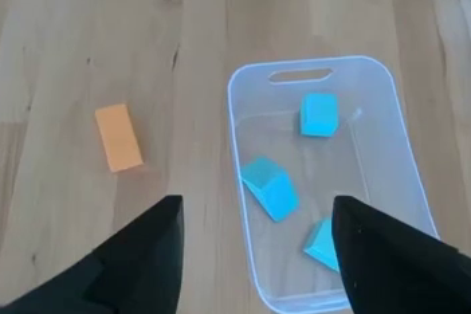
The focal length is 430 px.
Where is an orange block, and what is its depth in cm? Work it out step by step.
Position in the image: (113, 116)
Opposite edges: (110, 107), (127, 168)
Size in pixels = √((127 - 110)² + (168 - 107)²) = 63 px
True size ≈ 6.2 cm
Distance from the camera = focal length · true size / size in pixels = 430 · 6.2 / 63 = 42.3 cm
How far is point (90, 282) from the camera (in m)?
0.062
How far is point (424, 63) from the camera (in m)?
0.467
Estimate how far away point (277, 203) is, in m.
0.388
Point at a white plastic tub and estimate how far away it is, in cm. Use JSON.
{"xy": [357, 163], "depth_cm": 42.5}
